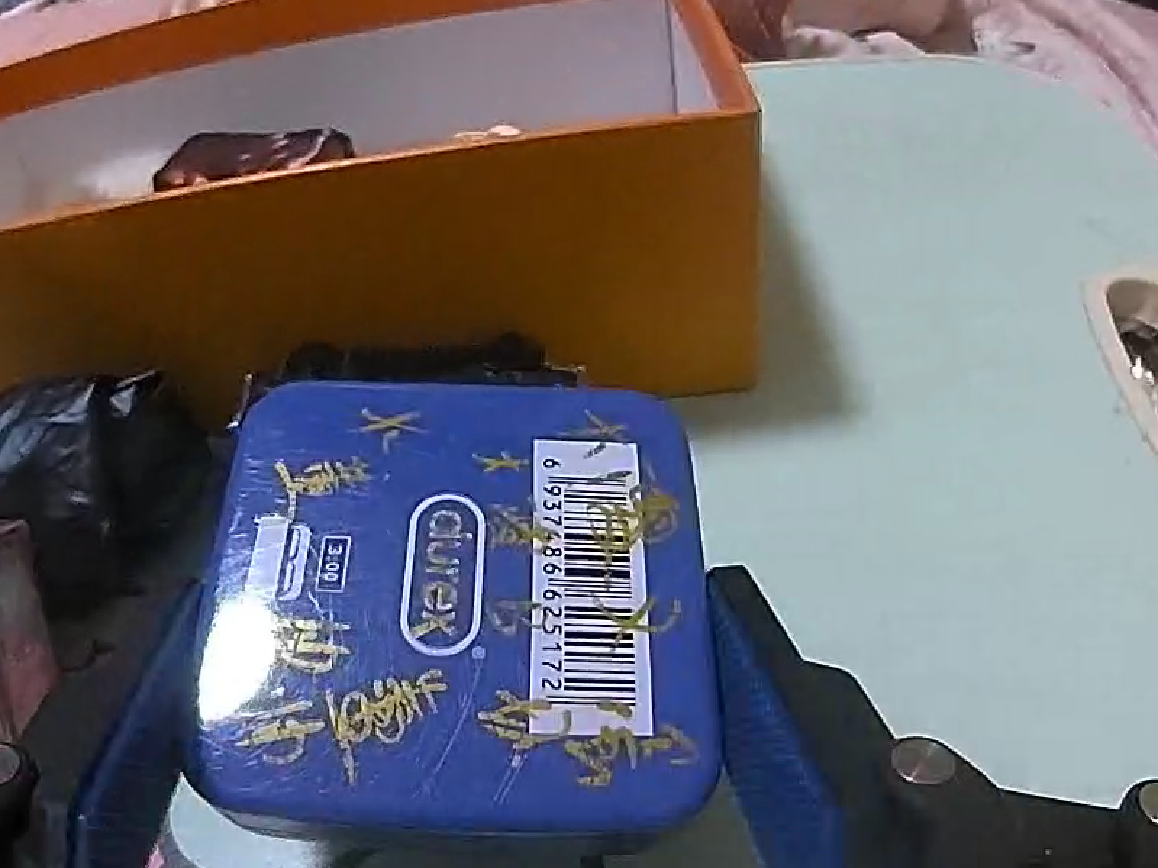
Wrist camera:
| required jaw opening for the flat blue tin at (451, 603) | 6.2 cm |
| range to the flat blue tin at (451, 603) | 10.5 cm |
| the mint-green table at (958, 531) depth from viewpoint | 14.9 cm |
